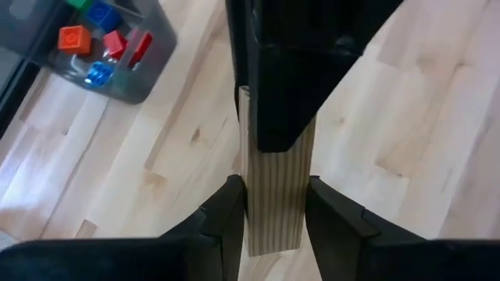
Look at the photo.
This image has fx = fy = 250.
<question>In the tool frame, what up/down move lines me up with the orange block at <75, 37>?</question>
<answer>up: 7.4 centimetres</answer>
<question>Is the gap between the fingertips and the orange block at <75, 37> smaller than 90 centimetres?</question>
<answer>yes</answer>
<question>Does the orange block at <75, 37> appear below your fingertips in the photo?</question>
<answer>no</answer>
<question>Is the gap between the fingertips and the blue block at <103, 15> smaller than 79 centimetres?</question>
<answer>yes</answer>
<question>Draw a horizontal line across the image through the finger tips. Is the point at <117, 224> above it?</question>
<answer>no</answer>
